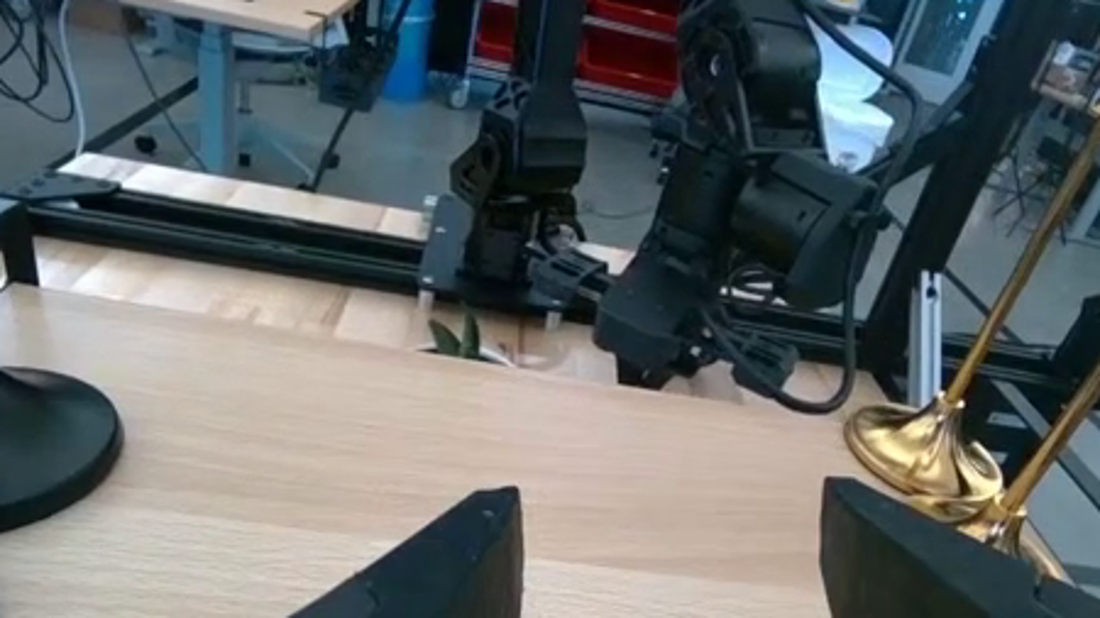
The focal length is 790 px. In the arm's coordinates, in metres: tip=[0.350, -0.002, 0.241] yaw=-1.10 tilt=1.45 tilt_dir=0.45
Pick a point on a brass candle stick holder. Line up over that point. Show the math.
Brass candle stick holder: pixel (905, 438)
Where the gripper would land: below the picture
Gap right in the picture ≈ 0.133 m
Gap up in the picture ≈ 0.193 m
Picture right, in the arm's axes = (cos(yaw), sin(yaw)) = (cos(-1.10), sin(-1.10)) = (0.454, -0.891)
Picture up, in the arm's axes = (-sin(yaw), cos(yaw)) = (0.891, 0.454)
Move = gap right × picture right + gap up × picture up = 0.133 × (0.454, -0.891) + 0.193 × (0.891, 0.454) = (0.232, -0.031) m
Target = tip + move = (0.350, -0.002) + (0.232, -0.031) = (0.582, -0.033) m
Length of the move = √(0.232² + (-0.031)²) = 0.234 m
Lined up before the move (within 0.02 m)? 0.234 ≥ 0.02, so no
